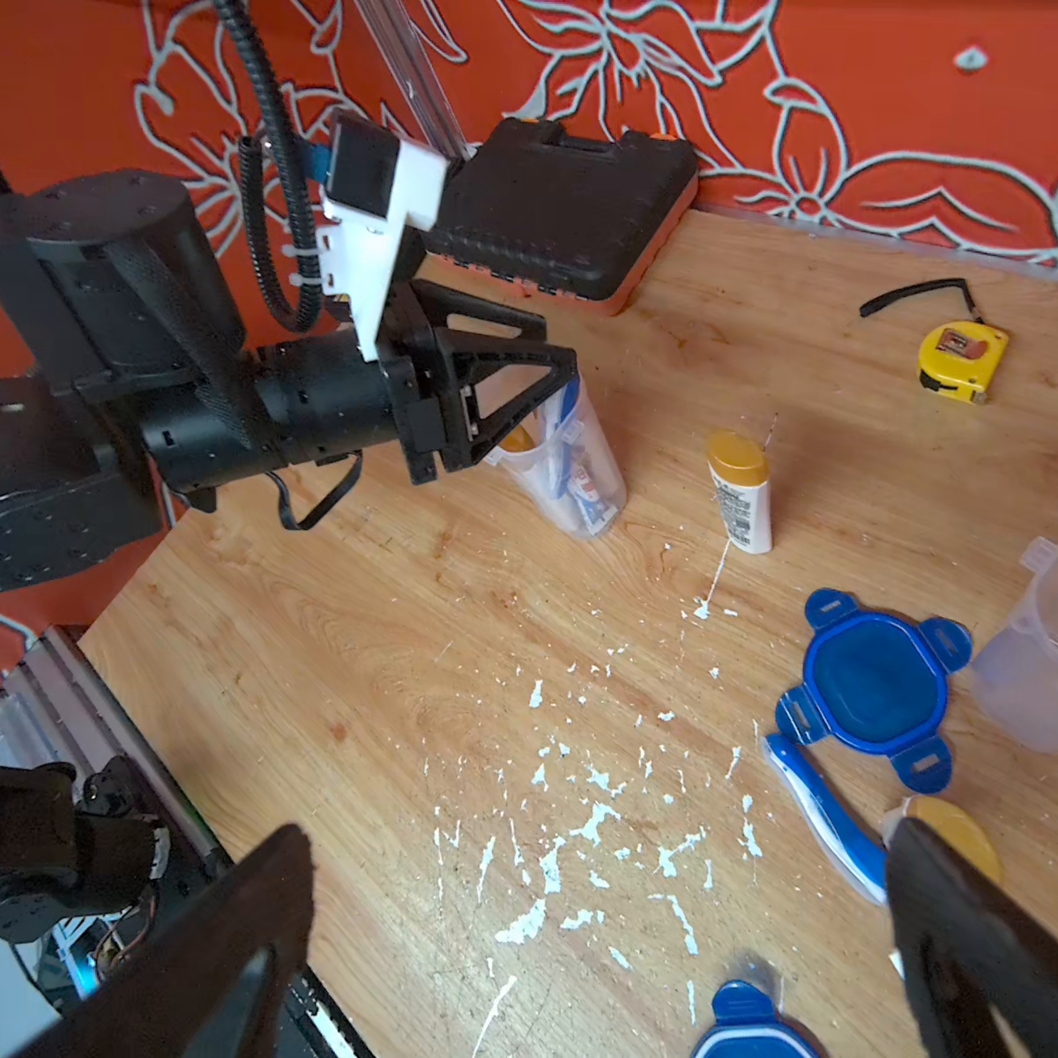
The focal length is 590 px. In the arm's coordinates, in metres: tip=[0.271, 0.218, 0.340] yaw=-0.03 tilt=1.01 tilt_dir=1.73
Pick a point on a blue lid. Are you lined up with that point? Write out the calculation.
Blue lid: at (752, 1011)
Spot straight below the gripper: (751, 876)
Gap right in the picture ≈ -0.006 m
Gap up in the picture ≈ -0.061 m
Picture right, in the arm's axes = (cos(yaw), sin(yaw)) = (cos(-0.03), sin(-0.03)) = (1.000, -0.030)
Picture up, in the arm's axes = (-sin(yaw), cos(yaw)) = (0.030, 1.000)
Move = gap right × picture right + gap up × picture up = -0.006 × (1.000, -0.030) + (-0.061) × (0.030, 1.000) = (-0.008, -0.061) m
New position = tip + move = (0.271, 0.218) + (-0.008, -0.061) = (0.263, 0.157) m
Length of the move = √((-0.008)² + (-0.061)²) = 0.062 m
Lined up (within 0.02 m)? 0.062 ≥ 0.02, so no
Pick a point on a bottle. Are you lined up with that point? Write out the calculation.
Bottle: at (740, 468)
Spot straight below the gripper: (751, 876)
Gap right in the picture ≈ 0.023 m
Gap up in the picture ≈ 0.196 m
Picture right, in the arm's axes = (cos(yaw), sin(yaw)) = (cos(-0.03), sin(-0.03)) = (1.000, -0.030)
Picture up, in the arm's axes = (-sin(yaw), cos(yaw)) = (0.030, 1.000)
Move = gap right × picture right + gap up × picture up = 0.023 × (1.000, -0.030) + 0.196 × (0.030, 1.000) = (0.029, 0.195) m
New position = tip + move = (0.271, 0.218) + (0.029, 0.195) = (0.300, 0.413) m
Length of the move = √(0.029² + 0.195²) = 0.197 m
Lined up (within 0.02 m)? 0.197 ≥ 0.02, so no
